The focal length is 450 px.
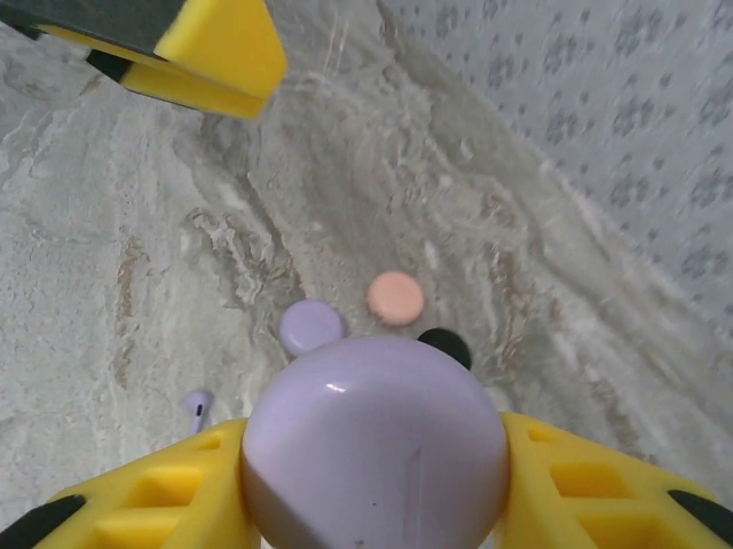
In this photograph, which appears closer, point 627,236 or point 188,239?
point 188,239

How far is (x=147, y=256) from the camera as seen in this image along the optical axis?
13.93 inches

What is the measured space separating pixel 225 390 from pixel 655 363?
41.4cm

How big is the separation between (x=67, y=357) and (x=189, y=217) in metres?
0.144

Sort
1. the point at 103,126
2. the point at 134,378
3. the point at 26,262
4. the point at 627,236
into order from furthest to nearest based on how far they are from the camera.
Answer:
the point at 627,236 > the point at 103,126 > the point at 26,262 > the point at 134,378

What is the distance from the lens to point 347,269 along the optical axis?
15.86 inches

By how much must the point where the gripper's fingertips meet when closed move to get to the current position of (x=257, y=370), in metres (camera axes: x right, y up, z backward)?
(-0.083, -0.035, -0.238)

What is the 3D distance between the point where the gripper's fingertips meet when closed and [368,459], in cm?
2.4

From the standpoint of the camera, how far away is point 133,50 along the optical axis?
0.125 meters

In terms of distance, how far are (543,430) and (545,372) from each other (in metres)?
0.353

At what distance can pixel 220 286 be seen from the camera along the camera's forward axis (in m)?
0.359

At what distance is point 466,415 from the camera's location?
7.2 centimetres

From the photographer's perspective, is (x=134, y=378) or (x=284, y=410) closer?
(x=284, y=410)

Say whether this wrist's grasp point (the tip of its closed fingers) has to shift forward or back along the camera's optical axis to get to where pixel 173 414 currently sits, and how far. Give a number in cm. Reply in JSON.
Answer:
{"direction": "forward", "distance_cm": 20.6}

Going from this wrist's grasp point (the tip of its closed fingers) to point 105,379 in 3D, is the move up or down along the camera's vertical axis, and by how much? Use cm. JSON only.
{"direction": "down", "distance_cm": 3.5}

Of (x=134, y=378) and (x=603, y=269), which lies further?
(x=603, y=269)

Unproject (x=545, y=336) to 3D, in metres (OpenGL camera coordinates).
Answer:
(0.170, -0.059, -0.427)

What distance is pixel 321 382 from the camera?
0.240 ft

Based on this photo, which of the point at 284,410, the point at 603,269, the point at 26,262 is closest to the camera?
the point at 284,410

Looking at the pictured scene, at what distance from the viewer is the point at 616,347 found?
0.446 meters

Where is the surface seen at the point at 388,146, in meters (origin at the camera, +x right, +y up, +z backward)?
(0.024, 0.146, -0.508)

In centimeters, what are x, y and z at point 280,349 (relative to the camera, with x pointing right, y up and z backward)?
(-6.8, -5.7, -34.5)

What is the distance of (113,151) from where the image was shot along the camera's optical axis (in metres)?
0.399

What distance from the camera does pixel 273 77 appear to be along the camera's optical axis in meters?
0.156

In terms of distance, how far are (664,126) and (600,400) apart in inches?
12.22

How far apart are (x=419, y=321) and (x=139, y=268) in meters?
0.234

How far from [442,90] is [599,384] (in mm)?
416
